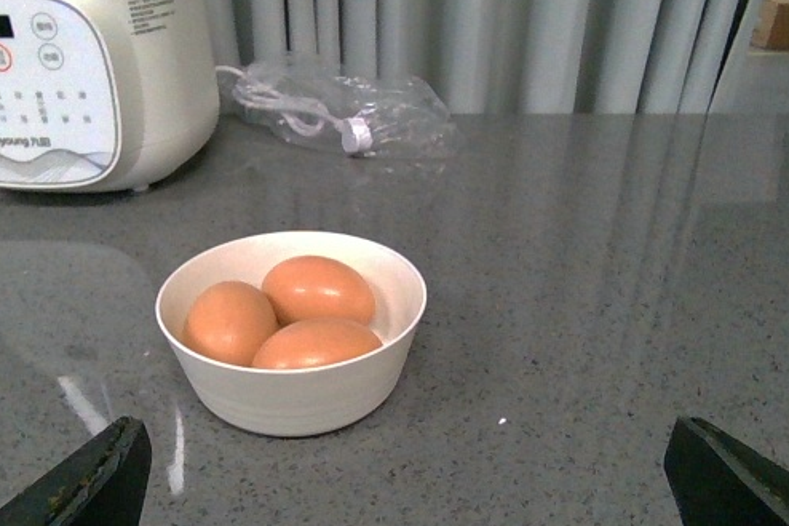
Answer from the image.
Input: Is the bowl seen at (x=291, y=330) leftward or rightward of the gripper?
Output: Left
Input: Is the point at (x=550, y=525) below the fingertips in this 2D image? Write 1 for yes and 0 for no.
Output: 1
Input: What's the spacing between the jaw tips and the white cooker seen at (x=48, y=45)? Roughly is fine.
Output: 41 cm
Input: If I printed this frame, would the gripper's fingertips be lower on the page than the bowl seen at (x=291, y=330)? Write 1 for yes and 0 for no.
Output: 1
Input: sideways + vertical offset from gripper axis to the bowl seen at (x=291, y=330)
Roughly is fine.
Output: Left: 3 cm, down: 7 cm
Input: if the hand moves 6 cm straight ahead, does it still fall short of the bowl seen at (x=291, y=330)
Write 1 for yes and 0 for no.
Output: 1
